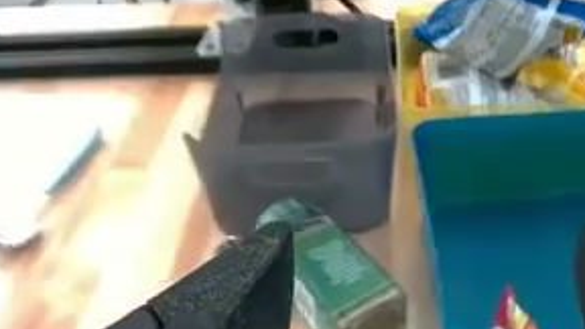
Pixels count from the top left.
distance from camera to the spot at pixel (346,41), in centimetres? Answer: 57.5
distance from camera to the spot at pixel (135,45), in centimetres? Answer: 70.1
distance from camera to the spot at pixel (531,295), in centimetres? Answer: 39.0
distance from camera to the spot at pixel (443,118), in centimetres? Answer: 43.1
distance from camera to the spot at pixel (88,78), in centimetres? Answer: 67.4
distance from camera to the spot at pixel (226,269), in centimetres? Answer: 8.8
